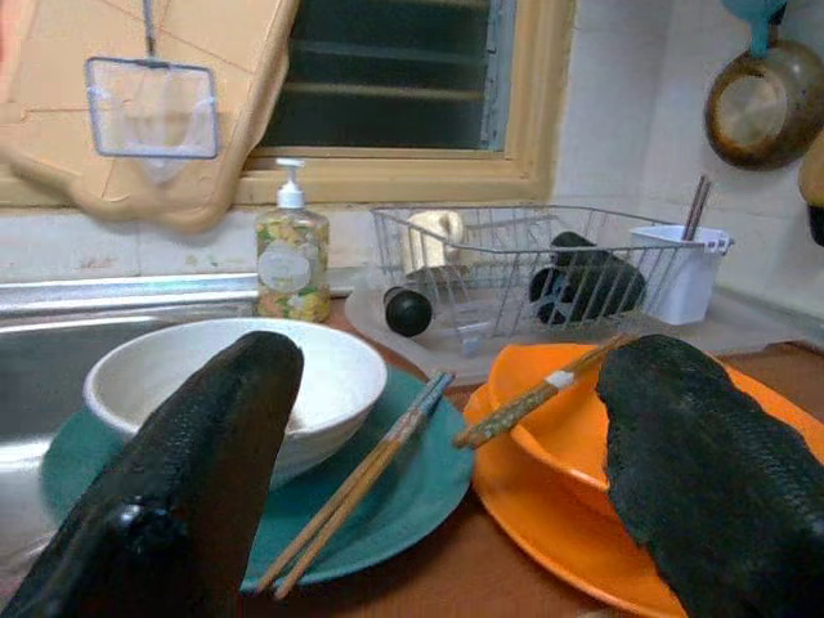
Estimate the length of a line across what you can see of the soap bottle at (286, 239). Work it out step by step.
Physical size ≈ 7.9 cm
Opposite edges: (257, 240), (327, 239)
Size in the image = √((327 − 257)² + (240 − 239)²) = 70 px
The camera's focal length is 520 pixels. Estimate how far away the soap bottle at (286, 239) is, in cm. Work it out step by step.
Distance from the camera = focal length × physical size / size in the image = 520 × 7.9 / 70 = 58.7 cm
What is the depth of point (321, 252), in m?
0.587
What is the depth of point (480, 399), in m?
0.397
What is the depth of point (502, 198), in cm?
77.6
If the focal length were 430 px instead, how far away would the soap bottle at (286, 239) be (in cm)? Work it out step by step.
Distance from the camera = focal length × physical size / size in the image = 430 × 7.9 / 70 = 48.5 cm
